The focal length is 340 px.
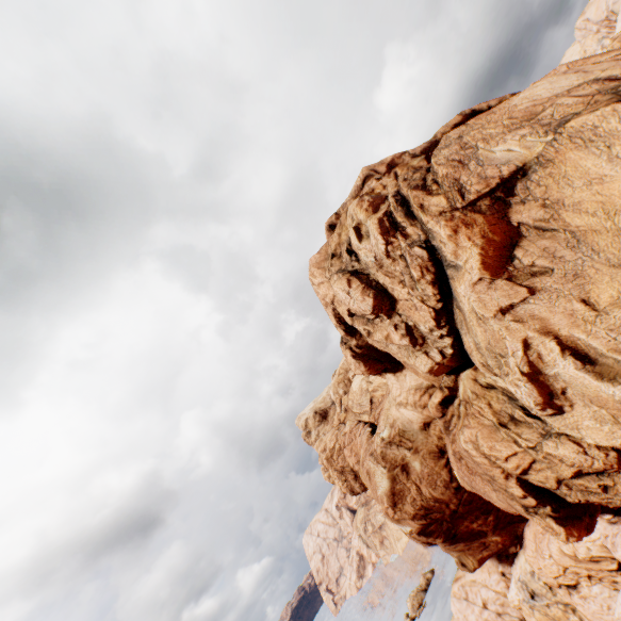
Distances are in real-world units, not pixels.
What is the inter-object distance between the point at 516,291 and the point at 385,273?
6.86 meters

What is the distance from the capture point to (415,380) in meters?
25.9

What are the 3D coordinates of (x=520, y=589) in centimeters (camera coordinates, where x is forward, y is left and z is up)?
(2914, -1867, -2438)

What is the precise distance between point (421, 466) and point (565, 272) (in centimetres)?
1871

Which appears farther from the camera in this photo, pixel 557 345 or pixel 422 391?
pixel 422 391

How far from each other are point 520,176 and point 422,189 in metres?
4.84

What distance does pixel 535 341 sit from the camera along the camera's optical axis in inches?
543

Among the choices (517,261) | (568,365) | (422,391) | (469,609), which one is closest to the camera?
(568,365)

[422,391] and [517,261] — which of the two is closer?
[517,261]

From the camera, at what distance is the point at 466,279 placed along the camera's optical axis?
1628 centimetres

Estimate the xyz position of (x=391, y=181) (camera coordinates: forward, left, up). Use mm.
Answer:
(23161, -5756, 8743)

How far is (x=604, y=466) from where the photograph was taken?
535 inches

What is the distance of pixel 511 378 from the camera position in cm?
1422

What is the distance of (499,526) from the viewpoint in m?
28.3

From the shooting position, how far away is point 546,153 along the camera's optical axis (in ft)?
54.3

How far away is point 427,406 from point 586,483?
928 cm

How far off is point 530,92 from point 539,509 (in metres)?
23.3

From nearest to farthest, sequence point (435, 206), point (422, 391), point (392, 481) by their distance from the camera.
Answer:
point (435, 206), point (422, 391), point (392, 481)

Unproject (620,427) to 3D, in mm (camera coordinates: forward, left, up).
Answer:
(12433, -11673, -4357)

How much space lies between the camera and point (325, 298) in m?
25.2

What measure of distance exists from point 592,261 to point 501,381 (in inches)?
270

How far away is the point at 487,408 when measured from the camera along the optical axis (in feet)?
59.0

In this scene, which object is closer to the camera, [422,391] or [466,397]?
[466,397]
